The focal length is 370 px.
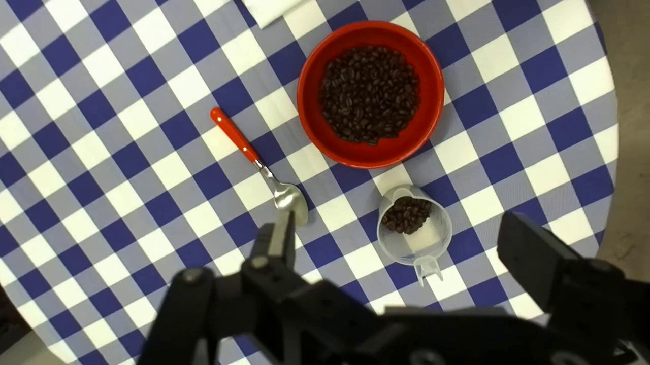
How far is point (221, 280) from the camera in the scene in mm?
113

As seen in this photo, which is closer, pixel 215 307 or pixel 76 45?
pixel 215 307

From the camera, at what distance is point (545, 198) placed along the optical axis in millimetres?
484

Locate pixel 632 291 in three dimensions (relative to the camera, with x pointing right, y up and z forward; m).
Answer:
(0.093, -0.033, 0.113)

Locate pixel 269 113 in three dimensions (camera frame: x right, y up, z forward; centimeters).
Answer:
(-7.3, 9.2, 48.9)

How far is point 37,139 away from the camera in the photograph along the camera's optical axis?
0.533 m

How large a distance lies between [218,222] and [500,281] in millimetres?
407

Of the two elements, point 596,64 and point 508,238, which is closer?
point 508,238

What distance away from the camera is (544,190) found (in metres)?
0.482

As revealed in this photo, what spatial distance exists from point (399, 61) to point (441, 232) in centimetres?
23.2

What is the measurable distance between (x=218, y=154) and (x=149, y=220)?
150 mm

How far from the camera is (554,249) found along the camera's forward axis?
0.126 meters

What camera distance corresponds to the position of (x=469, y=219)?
0.501m

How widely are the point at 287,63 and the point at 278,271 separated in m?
0.402

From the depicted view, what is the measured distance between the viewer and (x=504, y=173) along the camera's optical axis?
48.1 centimetres

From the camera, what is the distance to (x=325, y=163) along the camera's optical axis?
499mm

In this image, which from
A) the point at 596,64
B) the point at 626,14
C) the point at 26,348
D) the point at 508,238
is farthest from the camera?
the point at 26,348

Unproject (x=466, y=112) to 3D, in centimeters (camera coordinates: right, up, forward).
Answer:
(17.7, 8.8, 46.6)

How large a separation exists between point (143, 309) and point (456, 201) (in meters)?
0.501

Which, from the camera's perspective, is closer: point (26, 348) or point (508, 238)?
point (508, 238)

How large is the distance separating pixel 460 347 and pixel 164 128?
1.651 feet

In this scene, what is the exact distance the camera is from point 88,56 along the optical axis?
1.624 ft

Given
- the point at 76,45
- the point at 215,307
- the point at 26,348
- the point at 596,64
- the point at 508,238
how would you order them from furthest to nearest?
the point at 26,348 → the point at 76,45 → the point at 596,64 → the point at 508,238 → the point at 215,307
